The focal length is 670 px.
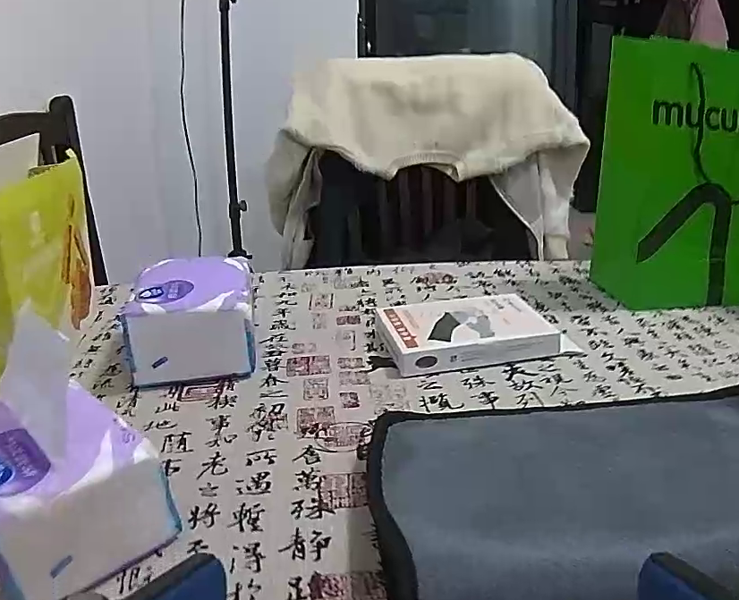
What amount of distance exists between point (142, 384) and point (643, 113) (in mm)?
499

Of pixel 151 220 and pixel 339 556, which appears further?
pixel 151 220

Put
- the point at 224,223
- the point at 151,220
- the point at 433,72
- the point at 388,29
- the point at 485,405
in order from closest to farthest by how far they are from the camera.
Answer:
the point at 485,405, the point at 433,72, the point at 151,220, the point at 224,223, the point at 388,29

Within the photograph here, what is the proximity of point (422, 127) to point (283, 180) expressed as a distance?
31.6cm

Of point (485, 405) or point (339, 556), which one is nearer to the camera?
point (339, 556)

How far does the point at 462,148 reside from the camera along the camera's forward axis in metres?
1.420

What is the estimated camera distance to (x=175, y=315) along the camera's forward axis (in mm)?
482

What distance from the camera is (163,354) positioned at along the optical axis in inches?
19.32

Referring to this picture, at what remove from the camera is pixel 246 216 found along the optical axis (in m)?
1.835

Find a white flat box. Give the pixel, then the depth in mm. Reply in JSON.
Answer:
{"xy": [469, 331], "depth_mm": 524}

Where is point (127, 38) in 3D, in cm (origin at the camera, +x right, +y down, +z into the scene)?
(-59.5, -65.3, 147.6)

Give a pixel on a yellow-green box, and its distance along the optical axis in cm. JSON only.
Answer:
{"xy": [17, 257], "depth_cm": 45.1}

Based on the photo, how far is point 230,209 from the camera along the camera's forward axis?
5.909ft

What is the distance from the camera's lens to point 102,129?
133.2 cm

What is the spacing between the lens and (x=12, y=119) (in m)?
0.944

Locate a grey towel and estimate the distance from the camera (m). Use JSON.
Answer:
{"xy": [615, 507], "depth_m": 0.321}

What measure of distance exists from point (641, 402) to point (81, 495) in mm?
357

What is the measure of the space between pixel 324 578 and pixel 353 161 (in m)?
1.142

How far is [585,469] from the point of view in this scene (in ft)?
1.172

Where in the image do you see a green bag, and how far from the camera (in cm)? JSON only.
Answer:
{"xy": [688, 174], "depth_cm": 58.8}

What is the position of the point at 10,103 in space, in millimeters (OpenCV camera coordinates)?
(-592, -340, 957)
